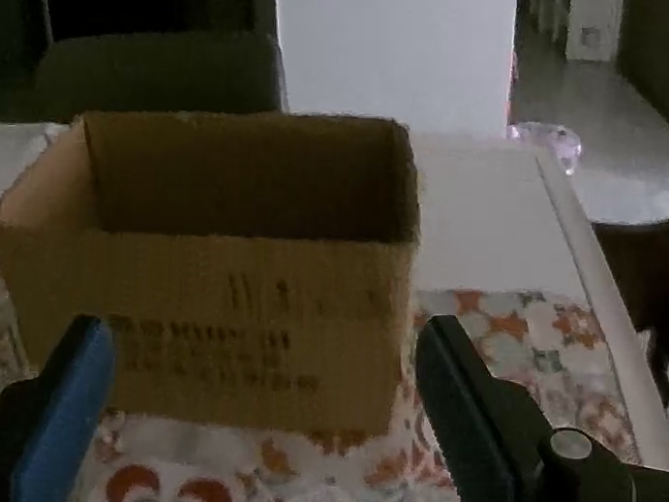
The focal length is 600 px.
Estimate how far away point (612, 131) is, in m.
2.38
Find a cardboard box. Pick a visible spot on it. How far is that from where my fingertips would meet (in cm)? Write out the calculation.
Where the fingertips would meet: pixel (269, 327), depth ≈ 12.9 cm
Cardboard box: pixel (242, 255), depth ≈ 27.6 cm
Ahead = object depth - fingertip depth = 27.6 - 12.9 = 14.7 cm
Right of the fingertips ≈ -1.2 cm
Down from the fingertips ≈ 0.6 cm
Distance = √(ahead² + right² + down²) = √(14.7² + (-1.2)² + 0.6²) = 14.8 cm
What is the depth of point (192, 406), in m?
0.34
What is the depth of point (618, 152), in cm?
218.3
